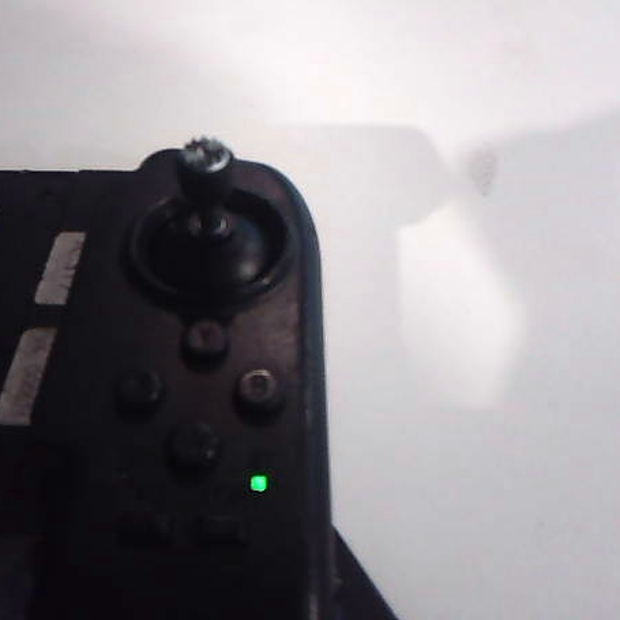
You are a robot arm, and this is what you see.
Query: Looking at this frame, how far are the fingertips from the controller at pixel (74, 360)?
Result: 3.2 centimeters
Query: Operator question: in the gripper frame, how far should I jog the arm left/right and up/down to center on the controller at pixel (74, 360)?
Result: 1.8 centimeters to the left, then 2.4 centimeters up
